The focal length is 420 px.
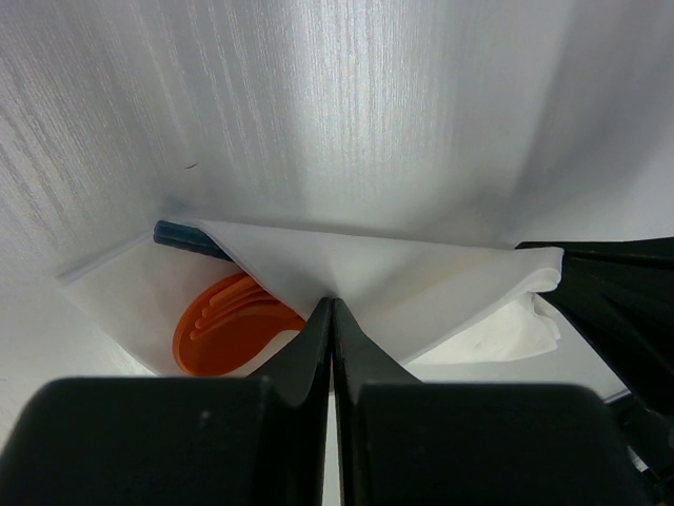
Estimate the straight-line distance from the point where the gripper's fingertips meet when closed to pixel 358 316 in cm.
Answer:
1.8

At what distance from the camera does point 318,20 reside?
0.336 feet

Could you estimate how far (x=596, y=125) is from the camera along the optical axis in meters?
0.163

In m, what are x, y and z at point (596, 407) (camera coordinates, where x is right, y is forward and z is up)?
(0.021, 0.033, -0.012)

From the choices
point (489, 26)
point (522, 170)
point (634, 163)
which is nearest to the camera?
point (489, 26)

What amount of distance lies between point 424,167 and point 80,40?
104mm

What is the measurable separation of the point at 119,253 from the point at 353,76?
0.283 ft

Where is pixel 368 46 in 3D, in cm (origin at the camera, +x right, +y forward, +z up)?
(0.8, 11.1, 5.6)

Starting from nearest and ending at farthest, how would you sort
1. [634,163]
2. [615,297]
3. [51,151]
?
1. [51,151]
2. [615,297]
3. [634,163]

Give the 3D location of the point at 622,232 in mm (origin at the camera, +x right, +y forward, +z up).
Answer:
(157, 226, 13)

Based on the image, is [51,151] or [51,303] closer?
[51,151]

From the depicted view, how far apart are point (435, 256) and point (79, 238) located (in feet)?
0.410

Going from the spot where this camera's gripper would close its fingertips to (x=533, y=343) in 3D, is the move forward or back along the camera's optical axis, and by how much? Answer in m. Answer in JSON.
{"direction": "forward", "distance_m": 0.069}

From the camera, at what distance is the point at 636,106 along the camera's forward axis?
164mm

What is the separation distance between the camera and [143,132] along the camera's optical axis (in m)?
0.105

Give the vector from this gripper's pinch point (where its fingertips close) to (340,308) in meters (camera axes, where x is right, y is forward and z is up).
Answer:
(0.004, -0.015, 0.001)

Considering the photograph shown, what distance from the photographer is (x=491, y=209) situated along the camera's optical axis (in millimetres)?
173

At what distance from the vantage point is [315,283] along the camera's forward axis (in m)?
0.144

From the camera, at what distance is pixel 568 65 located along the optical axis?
0.456ft

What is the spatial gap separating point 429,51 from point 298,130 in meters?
0.044

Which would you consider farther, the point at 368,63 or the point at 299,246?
the point at 299,246

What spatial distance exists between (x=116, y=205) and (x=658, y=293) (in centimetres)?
16.4

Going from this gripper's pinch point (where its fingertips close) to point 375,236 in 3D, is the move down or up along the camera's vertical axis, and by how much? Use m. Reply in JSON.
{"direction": "up", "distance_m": 0.025}

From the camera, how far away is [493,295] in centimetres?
14.6

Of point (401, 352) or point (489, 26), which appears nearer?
point (489, 26)

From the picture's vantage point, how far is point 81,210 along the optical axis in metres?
0.111

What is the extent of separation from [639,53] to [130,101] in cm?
16.9
